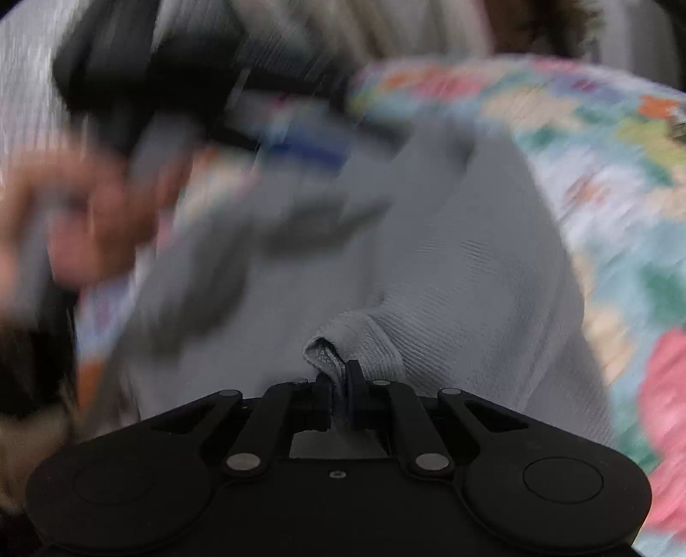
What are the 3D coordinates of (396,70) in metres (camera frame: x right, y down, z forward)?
(0.171, -0.653, 0.730)

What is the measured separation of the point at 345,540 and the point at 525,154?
1.179ft

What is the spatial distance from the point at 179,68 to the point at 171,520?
0.15m

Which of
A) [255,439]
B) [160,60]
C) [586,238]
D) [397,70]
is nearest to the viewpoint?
[255,439]

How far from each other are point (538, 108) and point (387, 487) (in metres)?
0.49

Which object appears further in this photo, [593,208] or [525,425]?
[593,208]

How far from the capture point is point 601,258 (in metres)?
0.17

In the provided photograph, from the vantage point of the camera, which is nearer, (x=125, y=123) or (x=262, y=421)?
(x=262, y=421)

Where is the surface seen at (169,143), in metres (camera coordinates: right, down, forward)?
(-0.082, -0.076, 0.128)

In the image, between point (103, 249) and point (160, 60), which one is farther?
point (103, 249)

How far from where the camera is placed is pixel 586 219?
0.625 feet

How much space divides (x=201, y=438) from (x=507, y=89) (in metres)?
0.59

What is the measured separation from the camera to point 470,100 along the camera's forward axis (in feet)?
1.33

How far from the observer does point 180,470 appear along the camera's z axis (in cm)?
4.9

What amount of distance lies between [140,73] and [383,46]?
1450 mm

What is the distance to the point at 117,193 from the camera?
0.11 metres

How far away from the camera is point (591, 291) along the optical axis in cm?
15.8

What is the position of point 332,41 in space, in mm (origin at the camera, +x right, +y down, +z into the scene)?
(-20, -1090, 1028)

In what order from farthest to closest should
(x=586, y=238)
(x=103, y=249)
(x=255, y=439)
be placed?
(x=586, y=238), (x=103, y=249), (x=255, y=439)

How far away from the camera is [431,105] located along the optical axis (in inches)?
17.37

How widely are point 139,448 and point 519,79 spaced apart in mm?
668

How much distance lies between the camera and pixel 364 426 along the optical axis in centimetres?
8.6

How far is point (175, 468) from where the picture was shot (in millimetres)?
50
